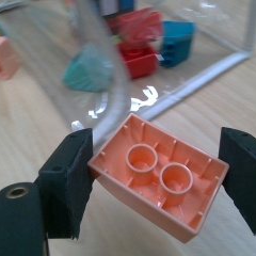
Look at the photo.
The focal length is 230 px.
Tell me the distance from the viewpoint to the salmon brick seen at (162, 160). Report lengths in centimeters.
Approximately 9.4 cm
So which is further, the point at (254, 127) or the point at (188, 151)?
The point at (254, 127)
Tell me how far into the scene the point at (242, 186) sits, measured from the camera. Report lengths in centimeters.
Approximately 7.7 cm
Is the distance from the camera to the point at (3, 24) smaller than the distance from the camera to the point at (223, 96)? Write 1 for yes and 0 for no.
0
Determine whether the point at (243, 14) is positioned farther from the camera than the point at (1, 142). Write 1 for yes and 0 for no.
1
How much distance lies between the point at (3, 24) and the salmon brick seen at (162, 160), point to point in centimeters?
Approximately 27.7 cm
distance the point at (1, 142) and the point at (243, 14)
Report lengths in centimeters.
Approximately 31.5 cm
